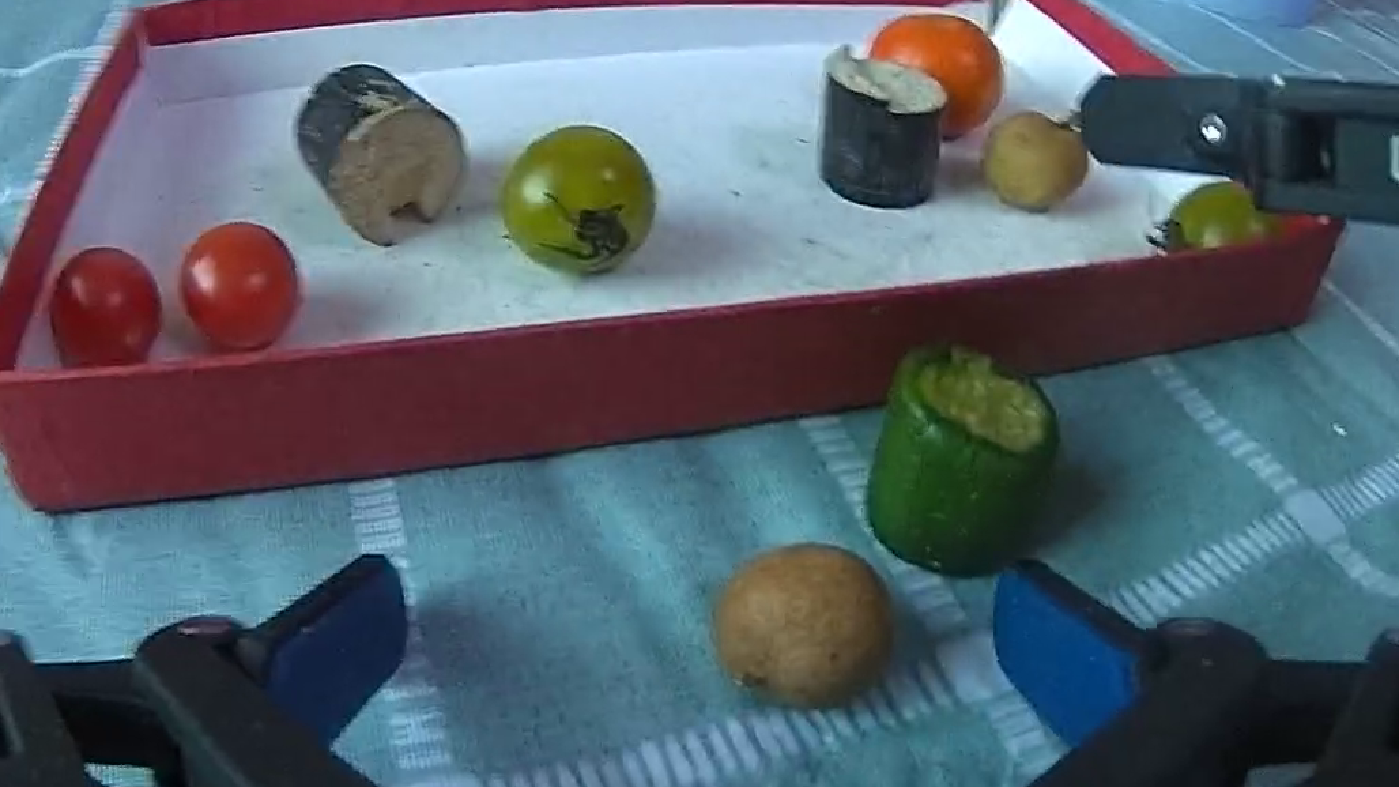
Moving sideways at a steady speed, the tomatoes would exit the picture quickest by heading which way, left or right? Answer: Left
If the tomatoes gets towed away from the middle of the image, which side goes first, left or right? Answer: Left
